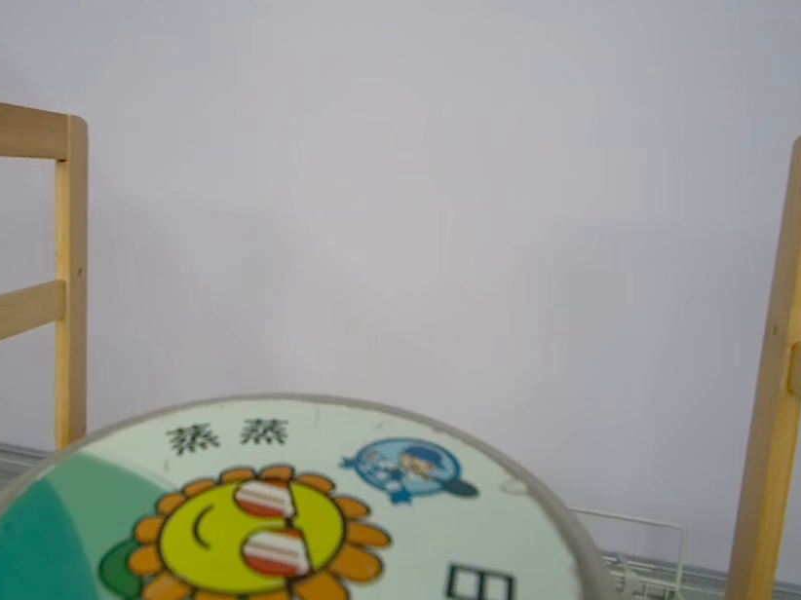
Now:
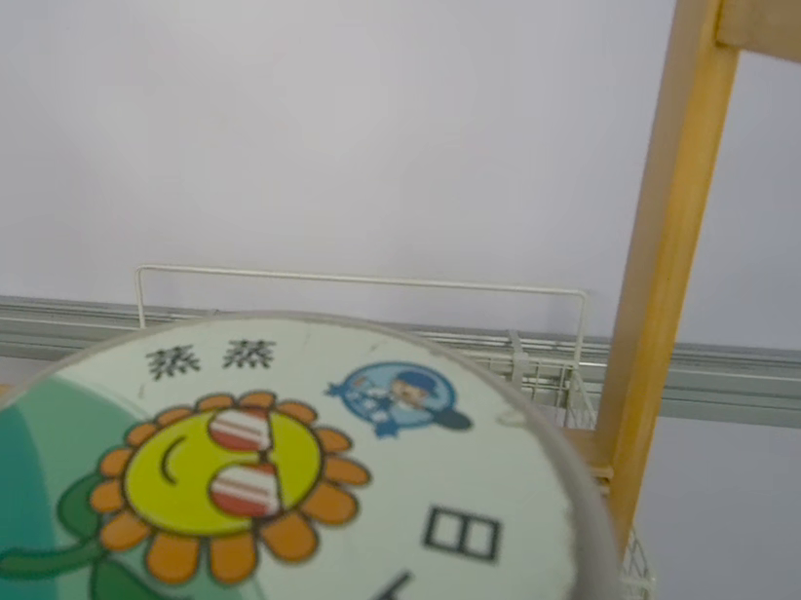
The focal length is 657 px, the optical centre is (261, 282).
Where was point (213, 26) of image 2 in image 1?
[394, 296]
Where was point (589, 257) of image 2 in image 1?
[681, 498]
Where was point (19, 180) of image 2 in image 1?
[221, 387]
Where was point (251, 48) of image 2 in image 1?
[421, 314]
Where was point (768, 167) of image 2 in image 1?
out of view
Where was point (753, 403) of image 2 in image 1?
out of view
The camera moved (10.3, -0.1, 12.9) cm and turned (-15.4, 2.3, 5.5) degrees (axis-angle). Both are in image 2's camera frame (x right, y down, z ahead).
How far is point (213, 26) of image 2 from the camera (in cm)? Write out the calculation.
Match in image 1: (394, 296)
Lens distortion: small, but non-square pixels can throw off triangulation
Depth by eye: about 36.5 cm
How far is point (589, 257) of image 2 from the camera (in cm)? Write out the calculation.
Match in image 1: (681, 498)
Lens distortion: small, but non-square pixels can throw off triangulation
Depth by eye: about 37.2 cm
